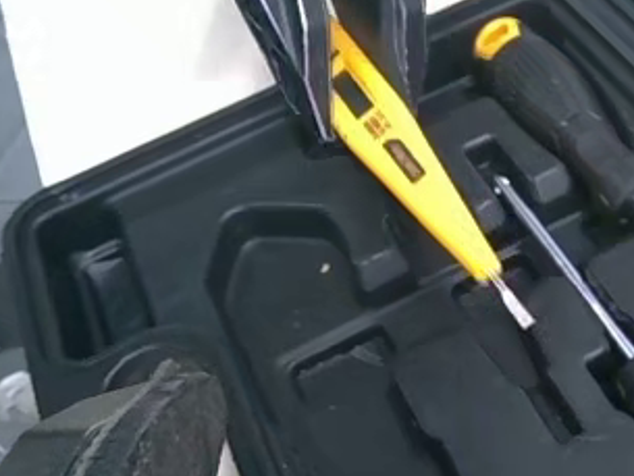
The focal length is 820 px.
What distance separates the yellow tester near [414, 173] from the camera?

0.218 meters

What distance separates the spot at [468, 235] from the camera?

0.214 meters

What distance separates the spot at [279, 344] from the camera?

0.224 meters

